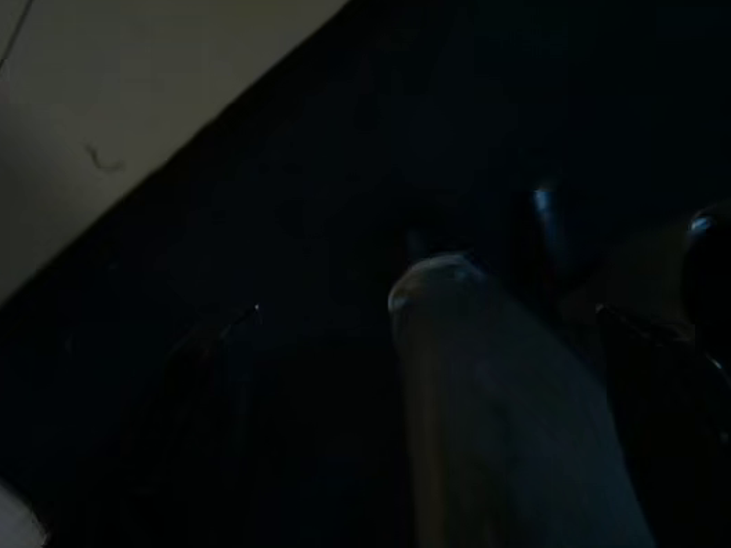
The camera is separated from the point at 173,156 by 61.4 cm.
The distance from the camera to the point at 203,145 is 61.0 cm.
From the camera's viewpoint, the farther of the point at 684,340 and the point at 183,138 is the point at 183,138.
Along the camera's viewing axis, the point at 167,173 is 61.7 cm out.
